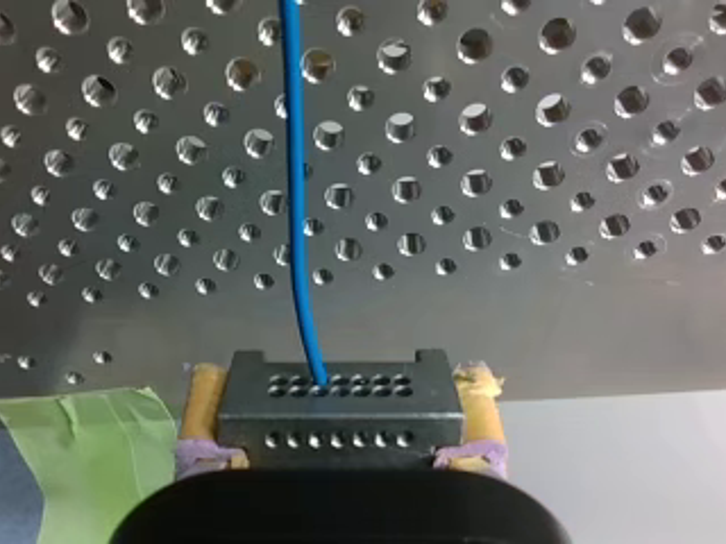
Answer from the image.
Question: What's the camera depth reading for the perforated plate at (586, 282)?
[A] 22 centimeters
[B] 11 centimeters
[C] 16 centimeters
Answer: A

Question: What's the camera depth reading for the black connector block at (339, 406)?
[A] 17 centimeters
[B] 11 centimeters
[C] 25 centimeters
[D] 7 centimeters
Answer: B

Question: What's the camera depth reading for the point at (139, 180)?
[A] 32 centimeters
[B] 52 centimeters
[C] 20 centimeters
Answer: C

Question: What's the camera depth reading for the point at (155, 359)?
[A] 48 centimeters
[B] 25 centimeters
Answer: B

